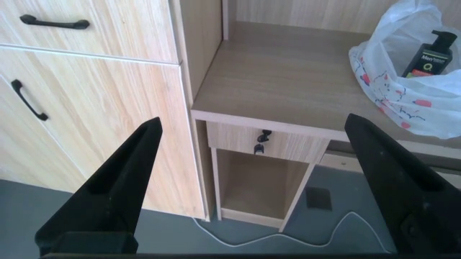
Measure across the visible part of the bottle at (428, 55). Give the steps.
Physical size: about 6.6 cm
Edges: (419, 49), (445, 66)
Apparent size = sqrt((445 - 419)^2 + (66 - 49)^2) = 31 px
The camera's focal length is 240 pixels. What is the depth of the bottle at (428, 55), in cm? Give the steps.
Depth = focal length * physical size / apparent size = 240 * 6.6 / 31 = 51.1 cm
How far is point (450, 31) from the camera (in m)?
0.556
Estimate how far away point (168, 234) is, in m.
1.051
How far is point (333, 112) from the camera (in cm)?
52.4
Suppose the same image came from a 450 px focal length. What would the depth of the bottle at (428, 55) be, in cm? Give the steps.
Depth = focal length * physical size / apparent size = 450 * 6.6 / 31 = 95.8 cm
